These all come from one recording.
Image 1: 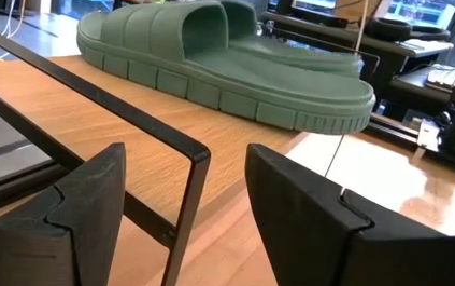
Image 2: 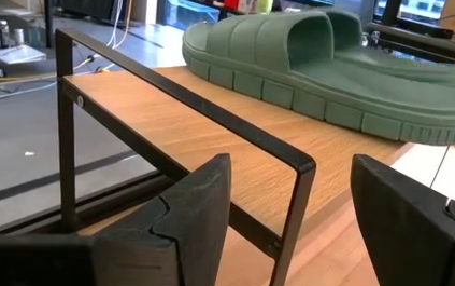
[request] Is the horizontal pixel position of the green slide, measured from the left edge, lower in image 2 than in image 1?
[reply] no
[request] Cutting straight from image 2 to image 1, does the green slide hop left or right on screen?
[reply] left
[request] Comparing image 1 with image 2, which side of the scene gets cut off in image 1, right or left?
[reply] left
